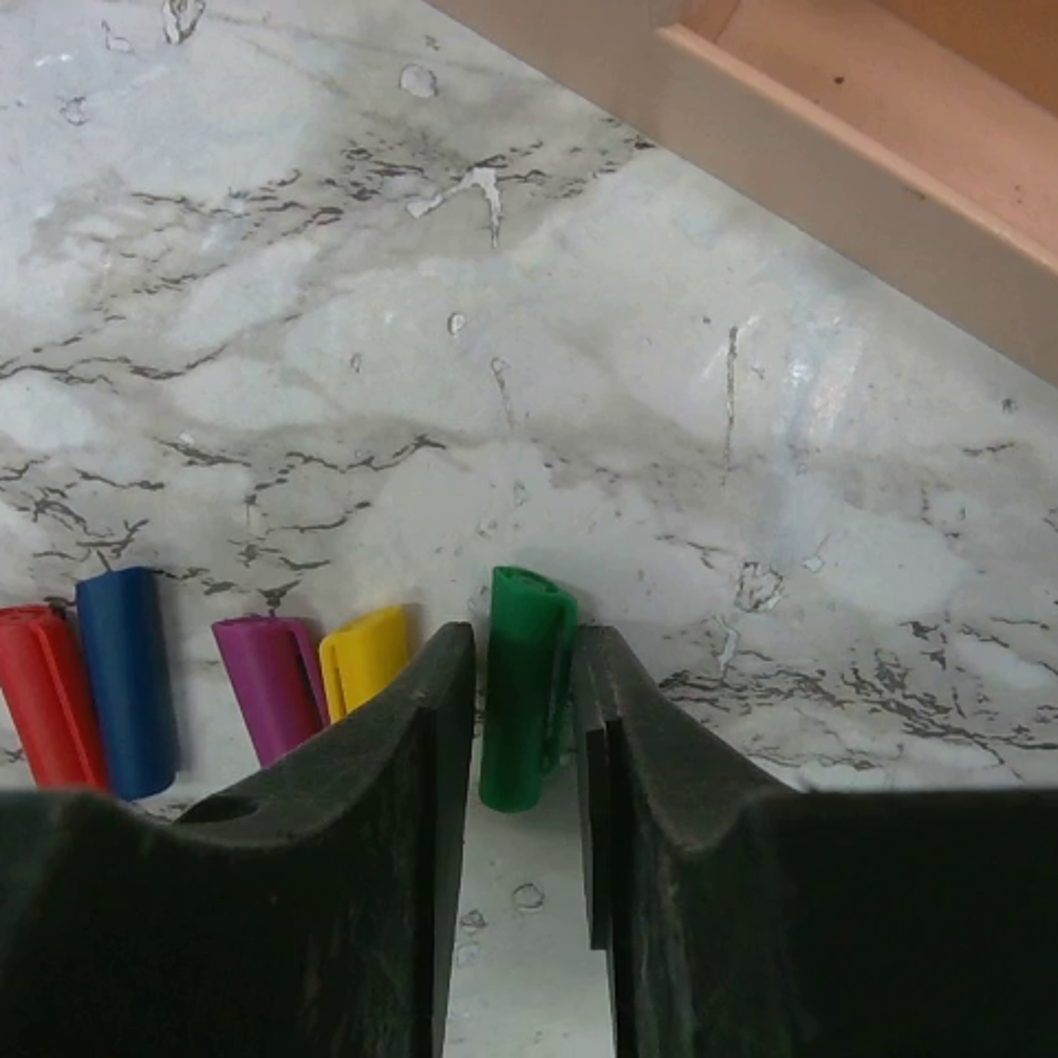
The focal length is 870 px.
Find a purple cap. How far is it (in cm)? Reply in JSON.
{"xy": [267, 684], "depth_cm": 15.0}
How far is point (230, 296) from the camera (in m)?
0.150
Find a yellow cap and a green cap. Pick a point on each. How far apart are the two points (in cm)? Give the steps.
Yellow cap: pixel (366, 657), depth ≈ 14.7 cm
Green cap: pixel (516, 728), depth ≈ 14.9 cm
Gap in the image plane ≈ 2.8 cm
Depth gap = 14.9 − 14.7 = 0.2 cm
Total distance = √(gap in the image plane² + depth gap²) = √(2.8² + 0.2²) = 2.8 cm
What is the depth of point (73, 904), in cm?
3.3
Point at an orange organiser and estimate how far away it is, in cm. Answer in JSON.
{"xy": [957, 199], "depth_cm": 10.1}
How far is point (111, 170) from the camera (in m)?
0.148
